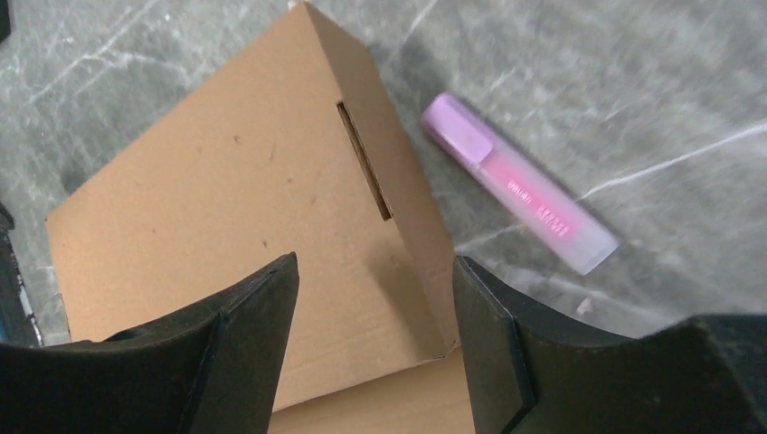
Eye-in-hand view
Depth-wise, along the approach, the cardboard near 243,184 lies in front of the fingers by 6 centimeters.
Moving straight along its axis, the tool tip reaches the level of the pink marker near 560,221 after 4 centimeters.
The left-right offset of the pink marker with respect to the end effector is 9 centimeters to the right.
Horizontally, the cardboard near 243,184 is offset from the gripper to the left.
